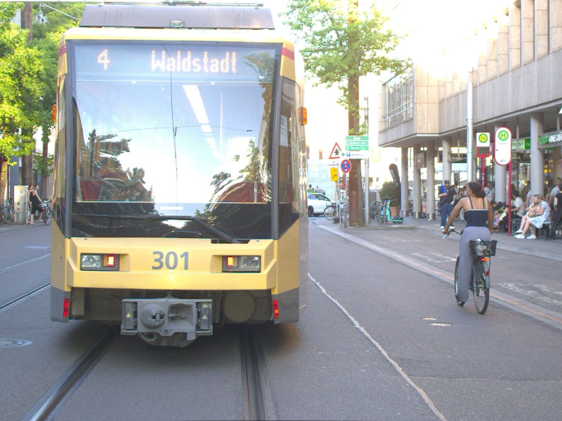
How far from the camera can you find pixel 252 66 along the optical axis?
421 inches

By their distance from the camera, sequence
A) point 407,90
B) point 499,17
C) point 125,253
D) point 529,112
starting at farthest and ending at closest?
1. point 407,90
2. point 499,17
3. point 529,112
4. point 125,253

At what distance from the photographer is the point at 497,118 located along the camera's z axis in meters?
43.0

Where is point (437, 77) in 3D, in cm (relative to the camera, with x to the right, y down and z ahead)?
(687, -580, 5291)

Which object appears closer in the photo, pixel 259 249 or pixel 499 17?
pixel 259 249

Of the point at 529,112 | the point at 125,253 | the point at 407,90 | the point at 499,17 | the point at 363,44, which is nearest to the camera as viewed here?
the point at 125,253

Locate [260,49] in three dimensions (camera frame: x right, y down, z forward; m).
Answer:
(-0.18, -1.41, 10.61)

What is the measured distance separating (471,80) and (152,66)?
38248 millimetres

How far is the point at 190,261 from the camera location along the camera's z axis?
9938 mm

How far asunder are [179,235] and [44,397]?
1.87 metres

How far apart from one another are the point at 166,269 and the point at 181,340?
0.63 metres

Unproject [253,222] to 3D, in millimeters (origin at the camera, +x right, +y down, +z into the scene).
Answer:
(-237, 103, 10254)

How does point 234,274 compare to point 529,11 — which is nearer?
point 234,274

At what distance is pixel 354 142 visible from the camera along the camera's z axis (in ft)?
163

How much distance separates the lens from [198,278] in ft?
32.6

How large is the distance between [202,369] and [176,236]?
1.19 meters

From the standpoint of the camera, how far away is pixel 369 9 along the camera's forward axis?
51.9 metres

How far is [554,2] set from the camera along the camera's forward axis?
1404 inches

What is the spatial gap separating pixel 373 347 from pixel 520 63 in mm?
30357

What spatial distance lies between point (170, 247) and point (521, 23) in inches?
1221

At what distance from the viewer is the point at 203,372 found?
397 inches

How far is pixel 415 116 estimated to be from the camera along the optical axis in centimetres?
5761

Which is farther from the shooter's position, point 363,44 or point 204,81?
point 363,44
